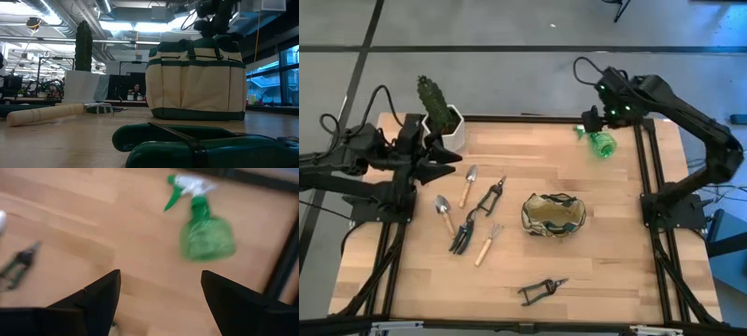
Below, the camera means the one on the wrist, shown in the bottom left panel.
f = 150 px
**Question:** How far forward of the tool tip is the bottle @ column 208, row 239, along the tool axis? I need it in centimetres. A rough figure will do.
**Answer:** Measured along the approach axis, the fingertips are short of the bottle @ column 208, row 239 by 14 centimeters.

**Question:** You're trying to reach the bottle @ column 208, row 239. Move left or right?
**Answer:** With the gripper as reference, the bottle @ column 208, row 239 sits to the right.

